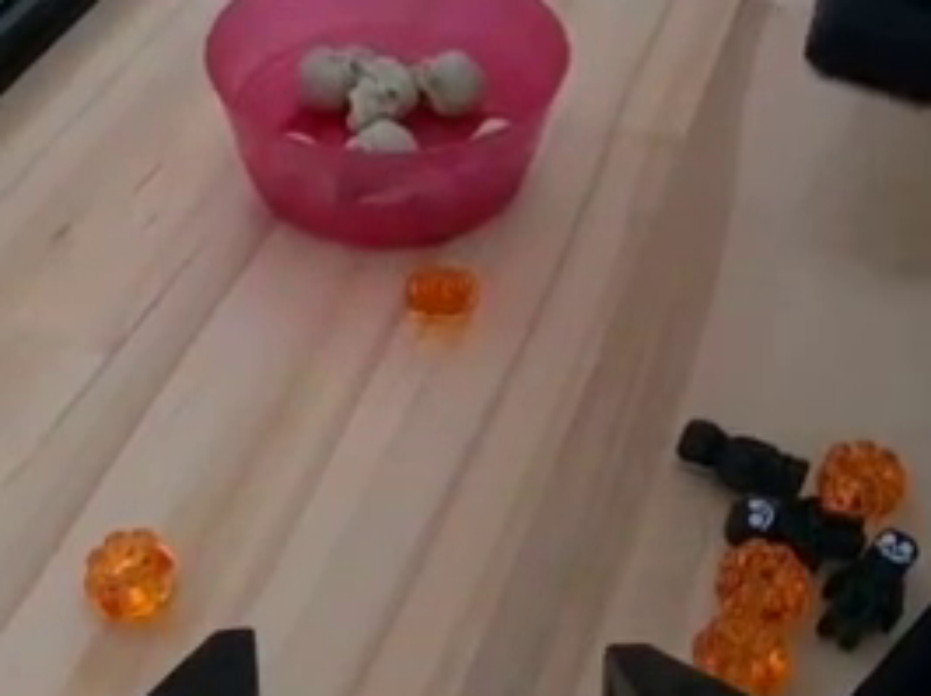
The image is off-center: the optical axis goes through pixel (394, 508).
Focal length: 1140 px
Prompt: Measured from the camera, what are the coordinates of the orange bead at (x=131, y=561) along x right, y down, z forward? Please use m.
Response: (-0.066, 0.014, 0.288)

